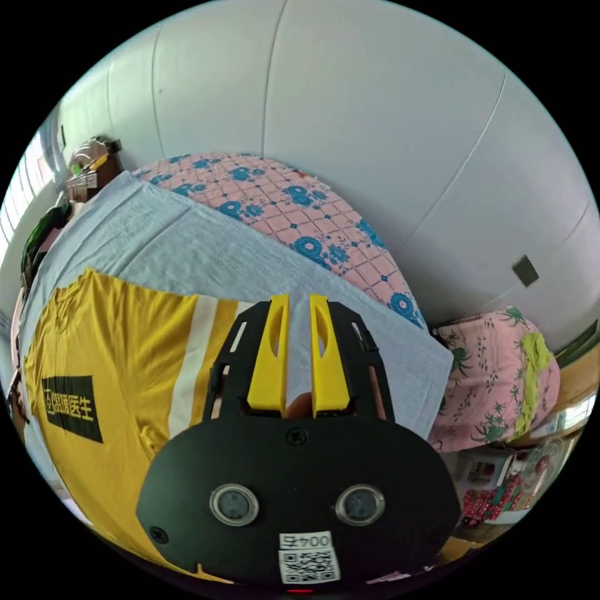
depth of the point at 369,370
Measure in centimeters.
7.0 centimeters.
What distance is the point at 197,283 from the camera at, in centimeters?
24.3 centimeters.
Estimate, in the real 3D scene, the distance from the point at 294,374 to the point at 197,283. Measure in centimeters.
19.8 centimeters.
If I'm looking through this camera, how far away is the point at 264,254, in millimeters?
281 millimeters.
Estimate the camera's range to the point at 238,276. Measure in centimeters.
25.8 centimeters.
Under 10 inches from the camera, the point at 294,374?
Yes.
